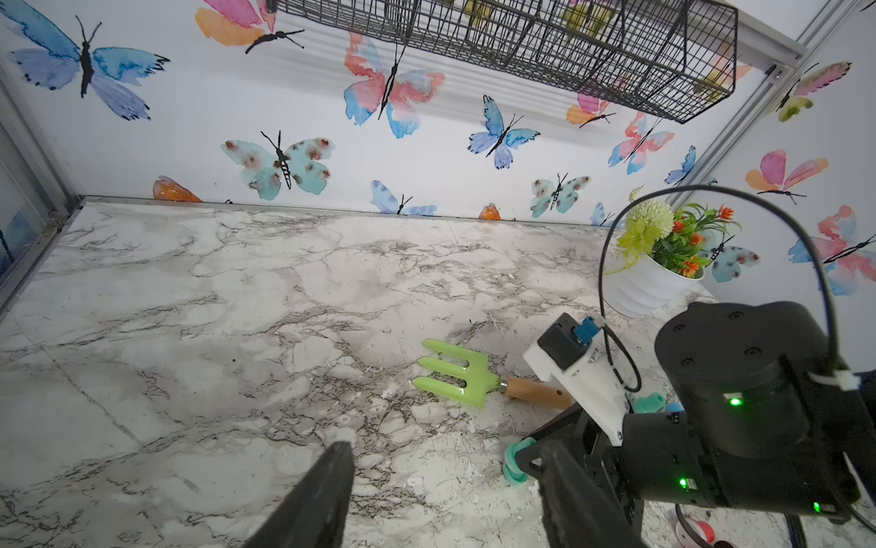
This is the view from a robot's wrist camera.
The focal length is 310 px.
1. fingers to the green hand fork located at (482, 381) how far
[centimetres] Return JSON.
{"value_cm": 29.2}
